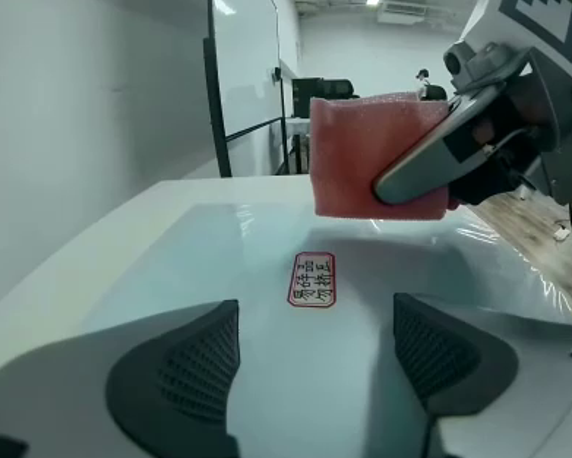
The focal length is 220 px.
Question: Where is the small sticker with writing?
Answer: It is on the pale plastic-covered surface, between the two black gripper fingers.

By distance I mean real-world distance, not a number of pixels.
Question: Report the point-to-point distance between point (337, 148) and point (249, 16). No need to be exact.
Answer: 110 cm

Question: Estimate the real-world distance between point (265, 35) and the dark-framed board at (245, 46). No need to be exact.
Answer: 45 cm

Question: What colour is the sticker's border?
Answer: Red

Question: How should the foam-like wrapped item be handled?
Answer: Grip it gently and set it down softly.

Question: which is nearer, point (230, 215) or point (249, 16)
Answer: Point (230, 215)

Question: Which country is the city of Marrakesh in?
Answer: Morocco

